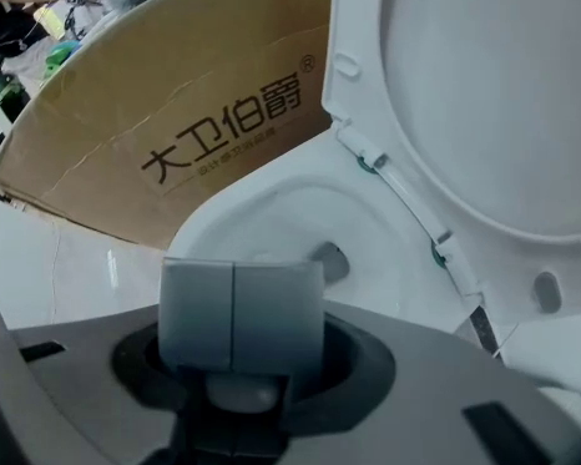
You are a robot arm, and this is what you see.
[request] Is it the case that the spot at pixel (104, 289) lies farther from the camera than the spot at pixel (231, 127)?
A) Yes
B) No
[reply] A
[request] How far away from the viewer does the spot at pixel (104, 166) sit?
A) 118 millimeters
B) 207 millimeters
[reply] B
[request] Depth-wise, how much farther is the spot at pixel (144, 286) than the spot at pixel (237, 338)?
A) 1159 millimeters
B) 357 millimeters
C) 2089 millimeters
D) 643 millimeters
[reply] D
